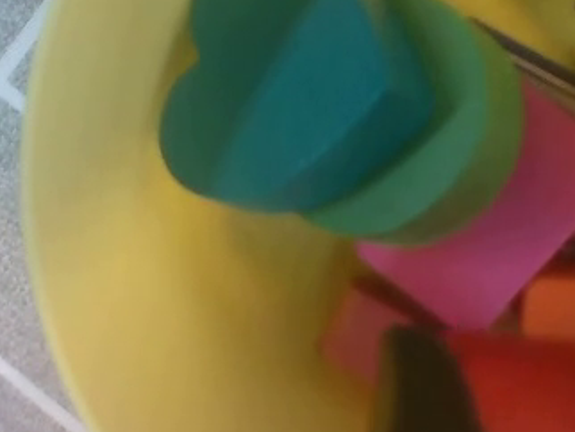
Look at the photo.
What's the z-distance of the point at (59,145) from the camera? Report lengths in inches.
5.1 inches.
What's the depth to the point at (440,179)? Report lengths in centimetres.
13.8 centimetres.
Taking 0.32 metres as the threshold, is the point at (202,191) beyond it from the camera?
No.
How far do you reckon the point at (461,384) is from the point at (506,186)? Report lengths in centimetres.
5.7 centimetres.
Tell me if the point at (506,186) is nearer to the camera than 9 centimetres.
No.
